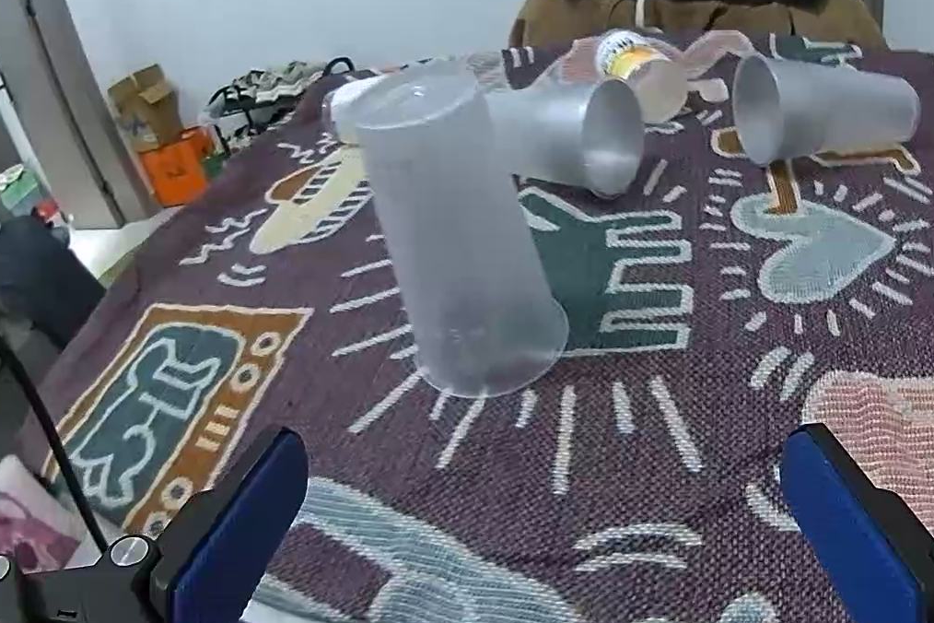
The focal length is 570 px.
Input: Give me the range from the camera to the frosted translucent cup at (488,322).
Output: 10.8 inches.
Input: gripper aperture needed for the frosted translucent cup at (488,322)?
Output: 2.6 inches.
